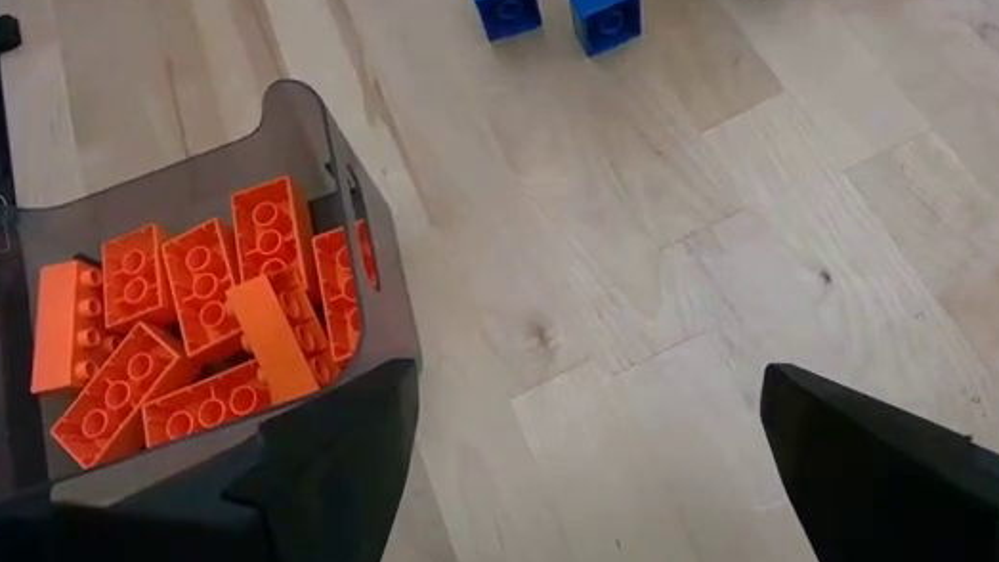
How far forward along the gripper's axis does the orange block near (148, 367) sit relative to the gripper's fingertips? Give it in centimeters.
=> 16 cm
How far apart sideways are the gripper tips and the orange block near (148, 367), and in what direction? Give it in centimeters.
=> 20 cm to the left
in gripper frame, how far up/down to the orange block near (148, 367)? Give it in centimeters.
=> 9 cm down
